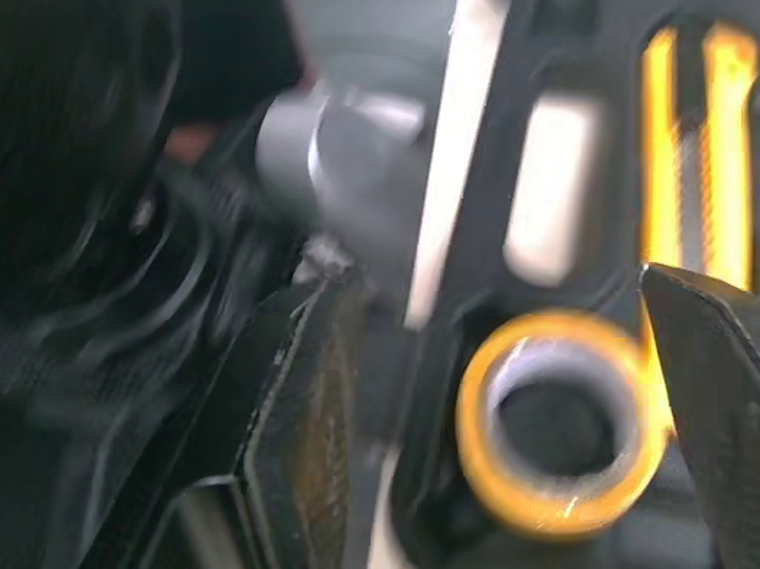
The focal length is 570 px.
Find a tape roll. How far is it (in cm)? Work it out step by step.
Location: (576, 348)
Endpoints: (458, 440), (650, 413)
Size in pixels = sqrt((650 - 458)^2 + (440 - 413)^2) = 194 px
Actual size: about 4.6 cm
Depth = focal length * actual size / size in pixels = 570 * 4.6 / 194 = 13.5 cm
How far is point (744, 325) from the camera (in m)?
0.070
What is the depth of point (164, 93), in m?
0.200
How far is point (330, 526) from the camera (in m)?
0.071
